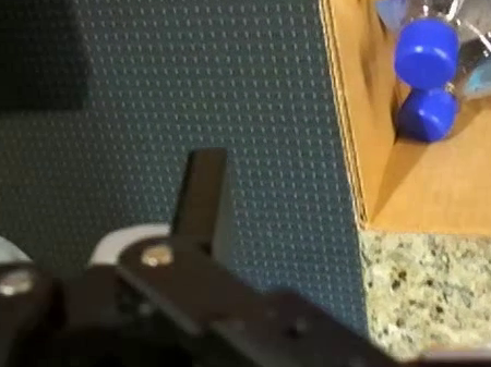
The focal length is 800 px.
Q1. What's the camera depth reading for the blue cap at <424, 50> (mm)? Tell me briefly.
A1. The distance from the camera to the blue cap at <424, 50> is 379 mm.

Q2. Exceeds 50 mm in width: the blue cap at <424, 50>? Yes or no?
A2. No

